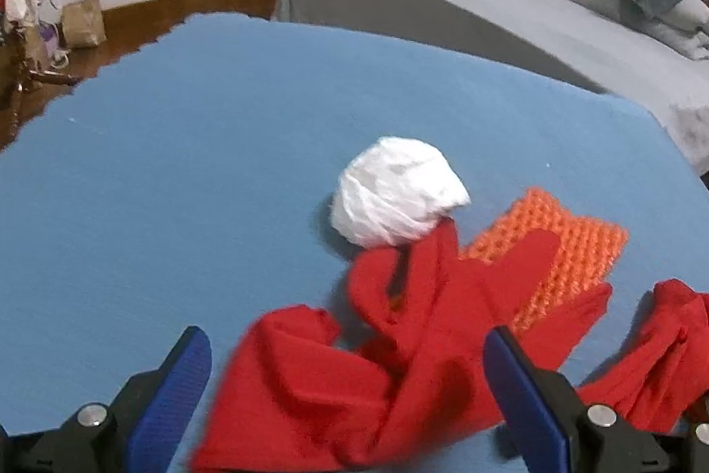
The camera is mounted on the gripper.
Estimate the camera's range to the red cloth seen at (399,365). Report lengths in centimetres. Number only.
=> 13.2
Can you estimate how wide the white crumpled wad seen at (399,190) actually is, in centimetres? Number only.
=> 6.0
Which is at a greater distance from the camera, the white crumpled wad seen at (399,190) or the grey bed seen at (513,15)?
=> grey bed
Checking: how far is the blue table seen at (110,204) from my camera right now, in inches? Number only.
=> 8.1
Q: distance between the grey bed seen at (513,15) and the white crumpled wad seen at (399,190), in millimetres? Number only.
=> 936
